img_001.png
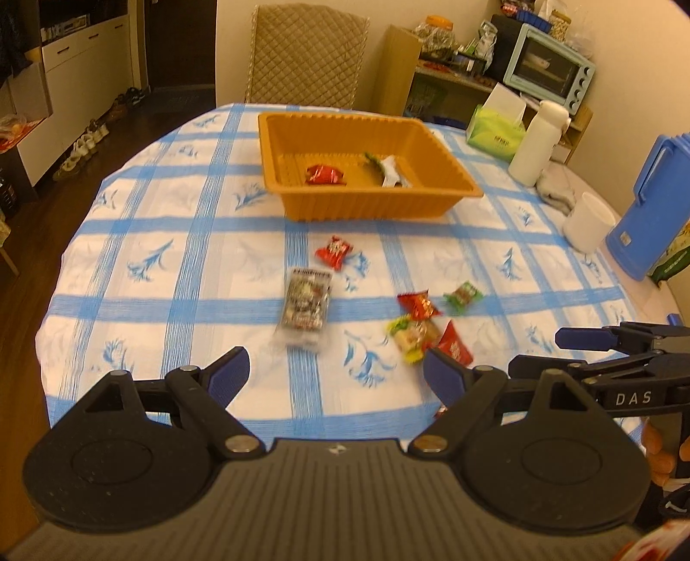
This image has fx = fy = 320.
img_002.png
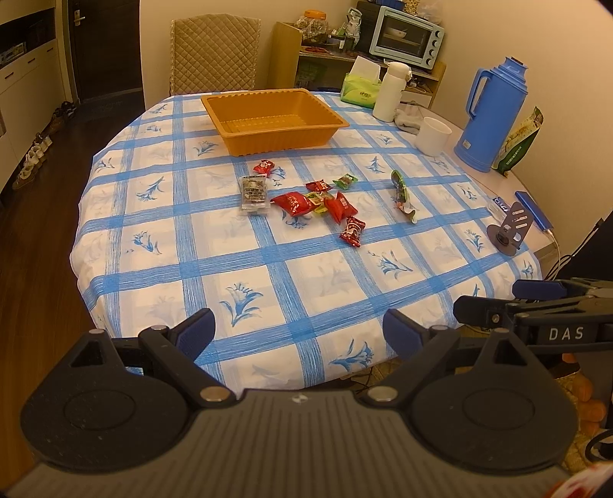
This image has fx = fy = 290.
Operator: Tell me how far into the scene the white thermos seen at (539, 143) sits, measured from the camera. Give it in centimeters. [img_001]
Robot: It's roughly 50 cm from the lens.
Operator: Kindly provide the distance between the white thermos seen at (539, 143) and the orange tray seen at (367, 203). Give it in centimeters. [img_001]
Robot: That's roughly 42 cm.
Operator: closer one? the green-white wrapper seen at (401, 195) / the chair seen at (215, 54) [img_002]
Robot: I'd say the green-white wrapper.
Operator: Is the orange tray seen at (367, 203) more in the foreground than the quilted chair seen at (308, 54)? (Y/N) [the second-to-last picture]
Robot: Y
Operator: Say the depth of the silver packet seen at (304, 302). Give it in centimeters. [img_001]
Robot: Looks like 29 cm.
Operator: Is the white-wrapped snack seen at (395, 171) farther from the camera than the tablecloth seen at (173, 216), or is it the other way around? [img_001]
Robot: It's the white-wrapped snack.
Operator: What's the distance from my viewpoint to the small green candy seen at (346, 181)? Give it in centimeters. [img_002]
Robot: Depth: 51 cm.
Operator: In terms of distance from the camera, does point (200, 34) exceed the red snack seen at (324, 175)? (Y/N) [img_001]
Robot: Y
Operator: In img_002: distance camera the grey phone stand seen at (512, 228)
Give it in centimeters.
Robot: It's about 46 cm away.
